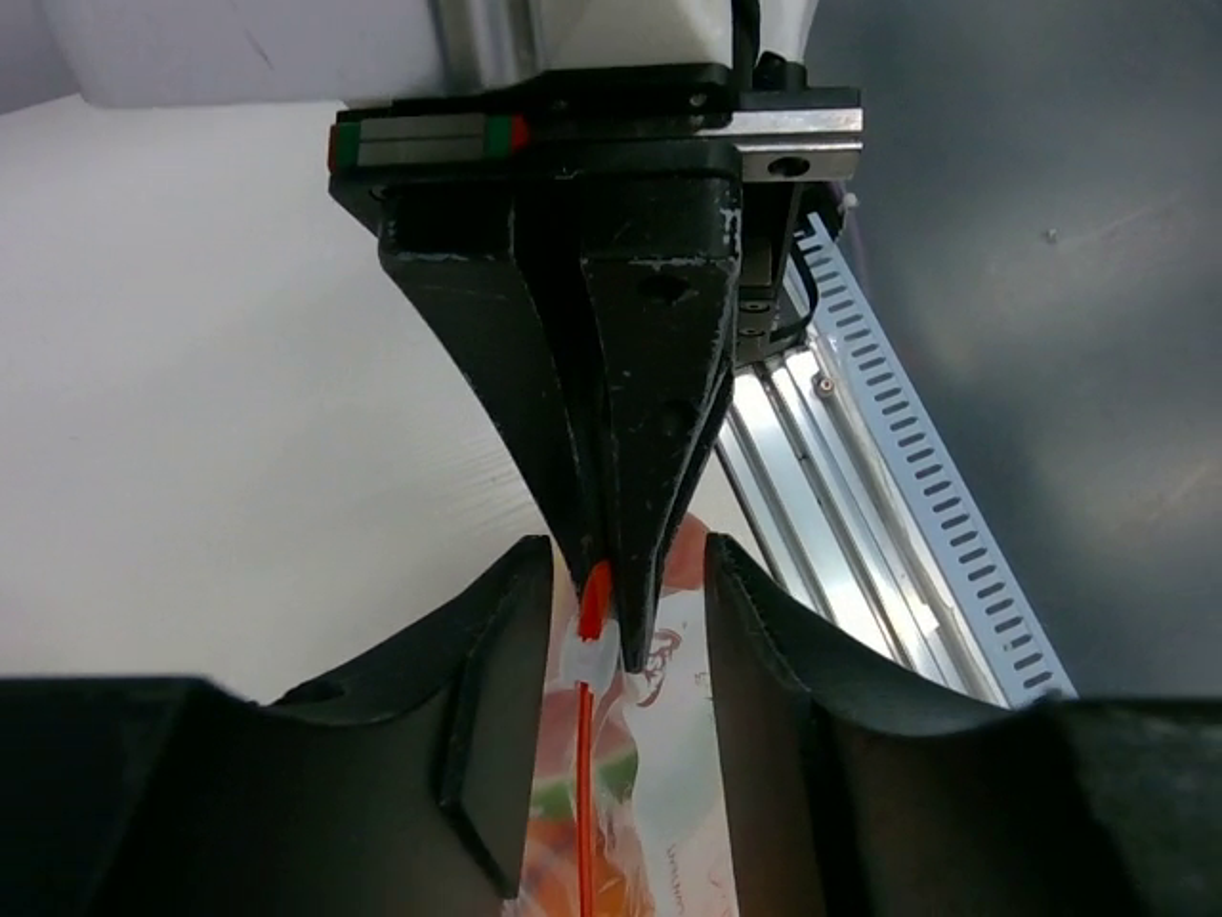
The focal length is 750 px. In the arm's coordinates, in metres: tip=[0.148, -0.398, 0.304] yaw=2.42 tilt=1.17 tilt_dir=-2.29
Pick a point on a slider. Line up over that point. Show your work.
Slider: at (596, 658)
Going straight down, the gripper lands at: (626, 564)
Gap right in the picture: about -0.007 m
Gap up in the picture: about -0.018 m
Picture right, in the arm's axes = (cos(yaw), sin(yaw)) = (cos(2.42), sin(2.42)) = (-0.751, 0.661)
Picture up, in the arm's axes = (-sin(yaw), cos(yaw)) = (-0.661, -0.751)
Move = gap right * picture right + gap up * picture up = -0.007 * (-0.751, 0.661) + (-0.018) * (-0.661, -0.751) = (0.017, 0.009) m
New position = tip + move = (0.148, -0.398) + (0.017, 0.009) = (0.165, -0.389) m
Length of the move = sqrt(0.017^2 + 0.009^2) = 0.019 m
Already lined up (within 0.02 m)? 0.019 < 0.02, so yes
